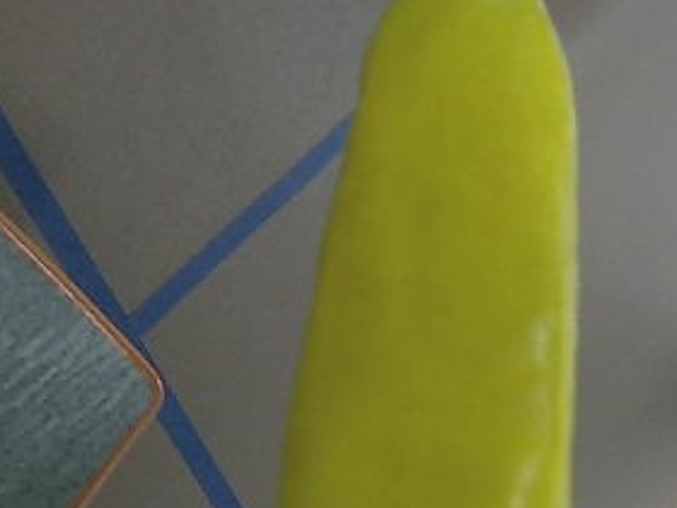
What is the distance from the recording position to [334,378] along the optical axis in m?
0.136

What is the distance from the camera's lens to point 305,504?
5.25 inches

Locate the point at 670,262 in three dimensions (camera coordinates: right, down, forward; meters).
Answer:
(0.190, 0.005, 0.645)

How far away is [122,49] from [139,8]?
1.4 centimetres

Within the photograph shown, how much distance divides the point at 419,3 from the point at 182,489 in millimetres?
299

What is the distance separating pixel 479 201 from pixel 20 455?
20.0 cm

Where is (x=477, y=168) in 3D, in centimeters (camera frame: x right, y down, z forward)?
(1.7, -1.1, 13.8)

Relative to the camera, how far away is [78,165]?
355 mm

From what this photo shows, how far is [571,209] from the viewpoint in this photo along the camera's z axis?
0.144m

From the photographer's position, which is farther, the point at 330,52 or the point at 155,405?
the point at 330,52

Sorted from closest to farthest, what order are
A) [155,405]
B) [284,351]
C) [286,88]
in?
[155,405] < [286,88] < [284,351]

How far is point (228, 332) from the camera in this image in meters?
0.416

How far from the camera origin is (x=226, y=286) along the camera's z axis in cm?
41.1

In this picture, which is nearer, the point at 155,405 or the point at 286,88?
the point at 155,405

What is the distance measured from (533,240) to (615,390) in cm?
51.7

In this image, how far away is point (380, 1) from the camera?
0.437 metres

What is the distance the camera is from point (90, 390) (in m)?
0.302

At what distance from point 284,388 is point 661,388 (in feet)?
1.025

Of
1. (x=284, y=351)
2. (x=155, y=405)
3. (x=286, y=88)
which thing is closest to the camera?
(x=155, y=405)

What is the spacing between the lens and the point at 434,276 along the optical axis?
13.4cm

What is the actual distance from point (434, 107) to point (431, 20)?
14mm

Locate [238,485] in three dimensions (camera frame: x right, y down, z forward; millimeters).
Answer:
(-39, 90, 436)

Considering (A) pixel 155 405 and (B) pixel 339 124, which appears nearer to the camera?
(A) pixel 155 405
